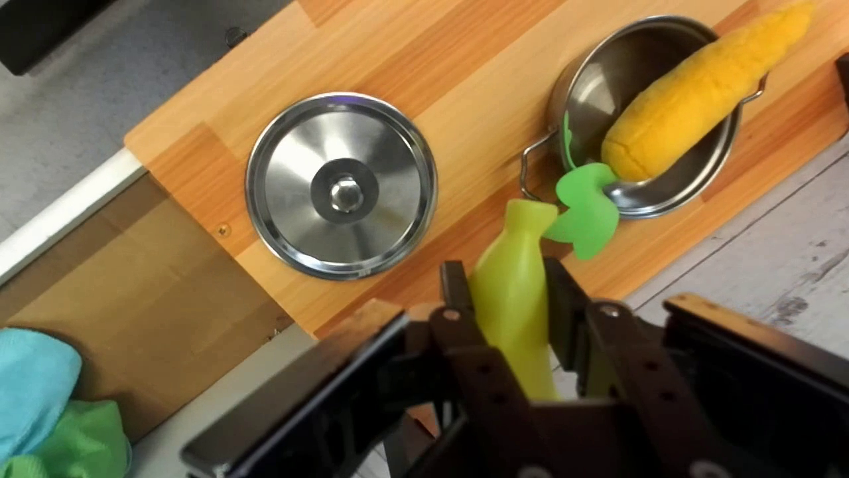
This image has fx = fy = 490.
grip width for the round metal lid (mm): 97
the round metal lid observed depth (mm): 251
